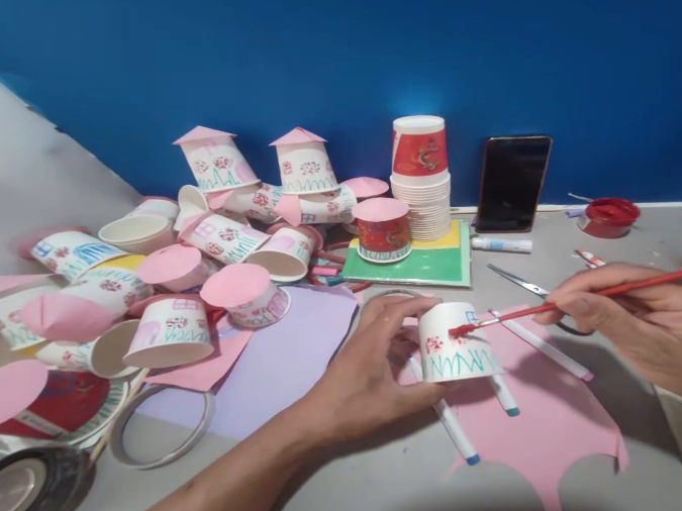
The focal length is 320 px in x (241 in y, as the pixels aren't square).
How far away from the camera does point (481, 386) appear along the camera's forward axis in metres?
0.288

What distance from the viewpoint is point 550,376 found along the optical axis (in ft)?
0.919

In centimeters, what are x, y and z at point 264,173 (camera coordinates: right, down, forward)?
(-9.4, -14.0, 43.1)

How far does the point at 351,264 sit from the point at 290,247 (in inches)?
3.29

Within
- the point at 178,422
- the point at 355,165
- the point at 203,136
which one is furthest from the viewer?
the point at 355,165

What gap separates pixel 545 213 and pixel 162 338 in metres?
0.499

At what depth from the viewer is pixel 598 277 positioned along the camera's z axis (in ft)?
0.532

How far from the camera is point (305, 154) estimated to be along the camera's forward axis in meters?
0.355

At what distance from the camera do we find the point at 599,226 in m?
0.371

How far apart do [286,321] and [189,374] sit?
10.7cm

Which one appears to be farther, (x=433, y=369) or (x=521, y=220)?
(x=521, y=220)

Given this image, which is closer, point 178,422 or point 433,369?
point 433,369

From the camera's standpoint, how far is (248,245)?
0.383m

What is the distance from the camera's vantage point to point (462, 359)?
0.759 feet

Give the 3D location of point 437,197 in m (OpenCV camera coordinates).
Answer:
(0.118, -0.094, 0.372)

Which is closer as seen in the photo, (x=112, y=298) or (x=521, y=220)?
(x=112, y=298)

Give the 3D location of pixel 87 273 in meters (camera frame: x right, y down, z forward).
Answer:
(-0.253, 0.023, 0.386)

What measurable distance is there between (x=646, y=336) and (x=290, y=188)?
1.155 ft

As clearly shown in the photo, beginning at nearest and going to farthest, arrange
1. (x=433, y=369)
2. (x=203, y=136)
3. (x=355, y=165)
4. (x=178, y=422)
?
(x=433, y=369) < (x=178, y=422) < (x=203, y=136) < (x=355, y=165)

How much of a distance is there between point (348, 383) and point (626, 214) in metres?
0.433

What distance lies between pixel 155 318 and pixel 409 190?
1.010 ft

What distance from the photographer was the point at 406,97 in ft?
1.267

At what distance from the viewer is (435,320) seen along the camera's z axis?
26.4 centimetres
